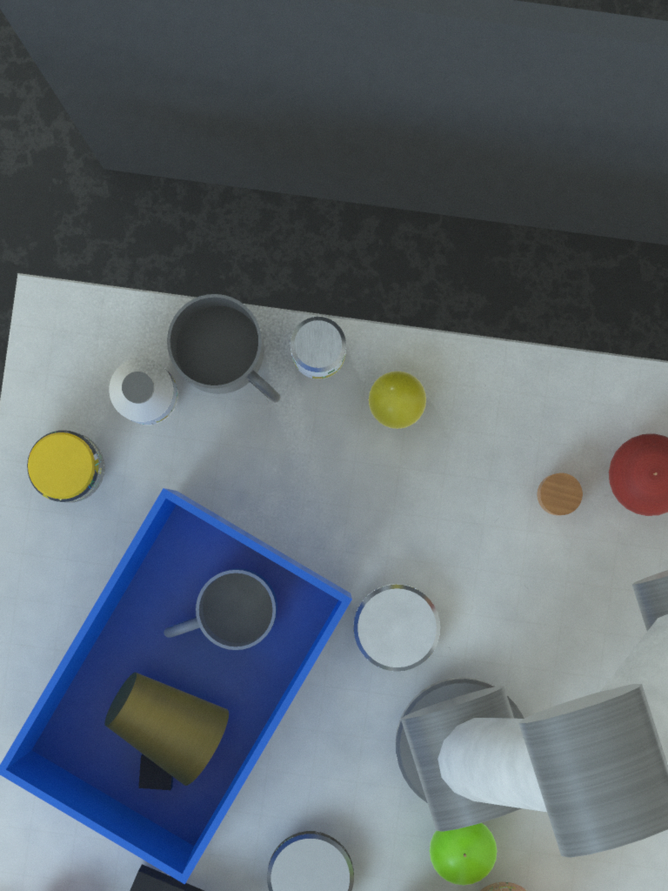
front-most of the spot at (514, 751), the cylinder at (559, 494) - The spot at (514, 751)
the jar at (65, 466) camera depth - 9 feet
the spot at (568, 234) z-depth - 12 feet
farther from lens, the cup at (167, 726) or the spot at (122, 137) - The spot at (122, 137)
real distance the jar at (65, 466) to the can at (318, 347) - 1 foot
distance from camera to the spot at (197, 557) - 9 feet
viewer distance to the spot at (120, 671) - 9 feet
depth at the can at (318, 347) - 9 feet
